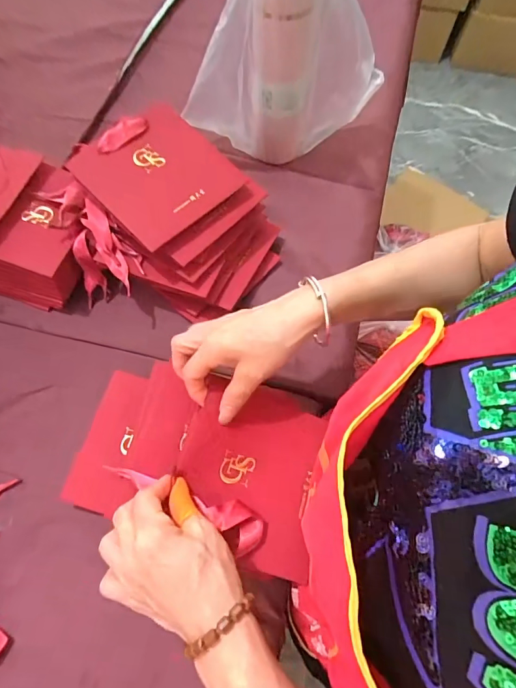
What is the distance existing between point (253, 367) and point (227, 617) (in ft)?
0.543

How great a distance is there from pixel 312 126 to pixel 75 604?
63.9 centimetres

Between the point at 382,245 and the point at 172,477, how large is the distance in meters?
0.871

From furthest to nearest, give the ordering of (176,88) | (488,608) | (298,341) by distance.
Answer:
(176,88), (298,341), (488,608)

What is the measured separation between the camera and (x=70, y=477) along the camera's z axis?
39.8cm

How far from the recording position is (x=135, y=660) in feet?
1.194

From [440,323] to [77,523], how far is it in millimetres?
395

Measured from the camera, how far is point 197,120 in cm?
53.5

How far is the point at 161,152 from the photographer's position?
0.431 metres

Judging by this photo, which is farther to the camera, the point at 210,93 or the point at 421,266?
the point at 210,93

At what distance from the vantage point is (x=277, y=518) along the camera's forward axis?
0.353 m

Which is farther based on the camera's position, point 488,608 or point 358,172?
point 358,172

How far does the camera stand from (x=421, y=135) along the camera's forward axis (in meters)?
1.964

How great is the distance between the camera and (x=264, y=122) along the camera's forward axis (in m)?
0.543

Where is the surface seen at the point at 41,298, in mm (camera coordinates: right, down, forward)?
(-263, -56, 485)

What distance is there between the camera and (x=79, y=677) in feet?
1.179

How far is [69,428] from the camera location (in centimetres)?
44.8

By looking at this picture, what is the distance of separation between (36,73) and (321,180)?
0.537m

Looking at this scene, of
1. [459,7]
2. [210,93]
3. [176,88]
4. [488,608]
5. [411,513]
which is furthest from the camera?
[459,7]

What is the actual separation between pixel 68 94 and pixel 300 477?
0.728 meters

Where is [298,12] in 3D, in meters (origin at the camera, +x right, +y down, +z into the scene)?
(0.041, -0.339, 0.408)

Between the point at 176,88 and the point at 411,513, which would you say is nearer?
the point at 411,513

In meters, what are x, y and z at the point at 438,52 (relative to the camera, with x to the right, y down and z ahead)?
(0.920, -1.483, 2.029)
